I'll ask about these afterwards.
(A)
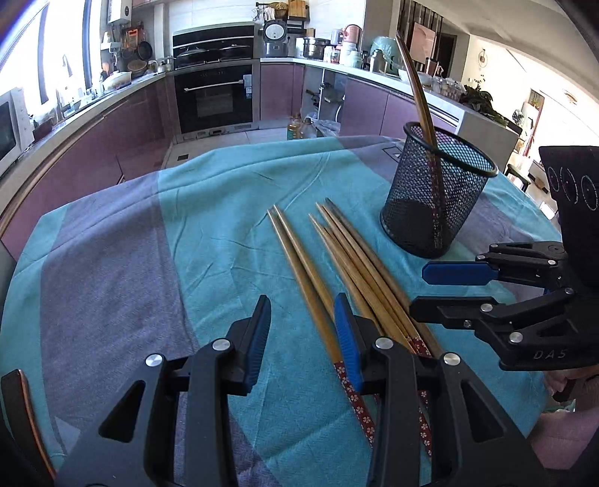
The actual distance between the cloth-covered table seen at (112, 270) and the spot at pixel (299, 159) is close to 23 cm.
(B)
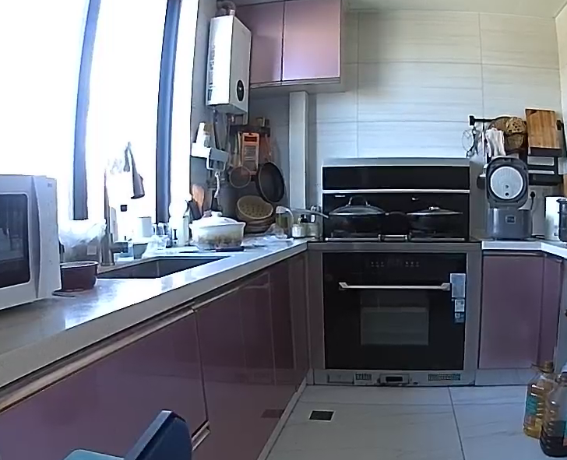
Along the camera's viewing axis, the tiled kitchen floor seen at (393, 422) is 196 cm out.
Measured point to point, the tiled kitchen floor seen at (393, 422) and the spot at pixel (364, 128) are 175 cm apart.
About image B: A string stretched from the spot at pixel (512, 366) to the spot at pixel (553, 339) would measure 28 cm.
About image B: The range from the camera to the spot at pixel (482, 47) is 271 cm.
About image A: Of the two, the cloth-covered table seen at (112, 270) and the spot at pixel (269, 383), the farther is the cloth-covered table seen at (112, 270).
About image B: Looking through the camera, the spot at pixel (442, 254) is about 229 cm away.
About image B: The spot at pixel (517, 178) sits 250 cm from the camera.
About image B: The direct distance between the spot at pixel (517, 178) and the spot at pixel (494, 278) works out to 67 cm.
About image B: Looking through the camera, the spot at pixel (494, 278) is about 222 cm away.
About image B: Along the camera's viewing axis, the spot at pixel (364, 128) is 289 cm out.
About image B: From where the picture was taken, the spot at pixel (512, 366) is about 222 cm away.
